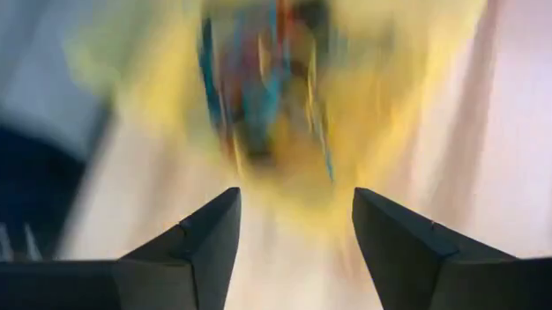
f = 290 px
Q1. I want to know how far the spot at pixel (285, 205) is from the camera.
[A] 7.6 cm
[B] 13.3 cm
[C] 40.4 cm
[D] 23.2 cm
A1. D

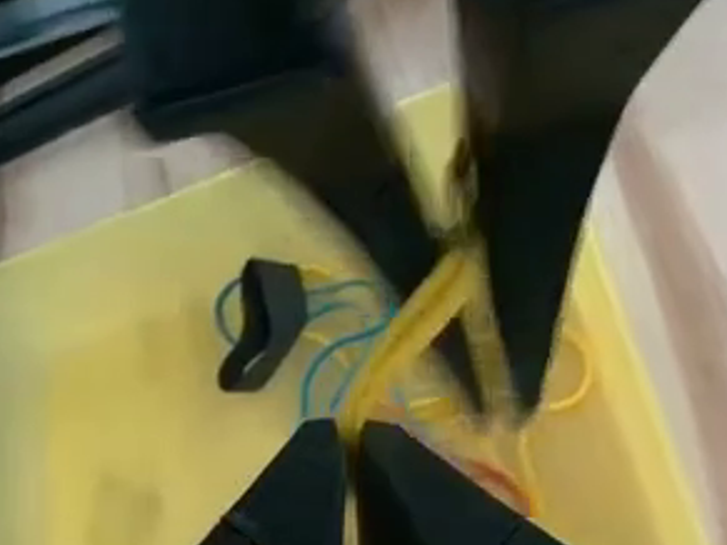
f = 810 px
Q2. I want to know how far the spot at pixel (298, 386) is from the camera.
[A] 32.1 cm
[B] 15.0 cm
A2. A

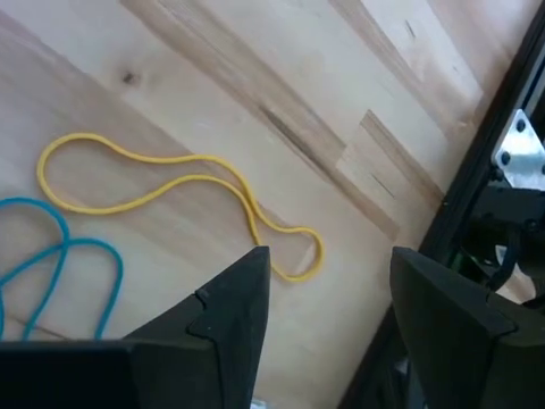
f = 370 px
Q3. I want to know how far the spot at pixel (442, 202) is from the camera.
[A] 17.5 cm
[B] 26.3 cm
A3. B

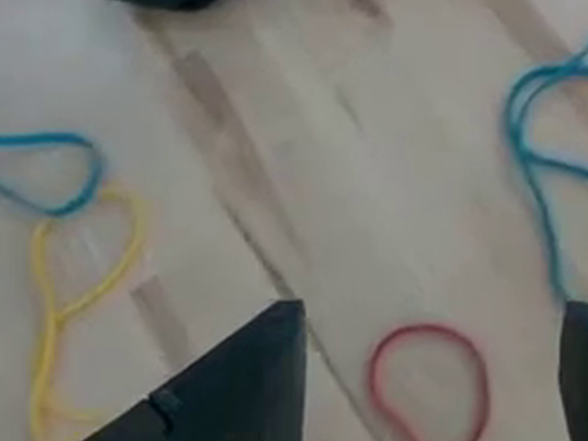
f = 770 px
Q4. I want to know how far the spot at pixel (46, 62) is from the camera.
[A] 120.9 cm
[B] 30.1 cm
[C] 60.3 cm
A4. B

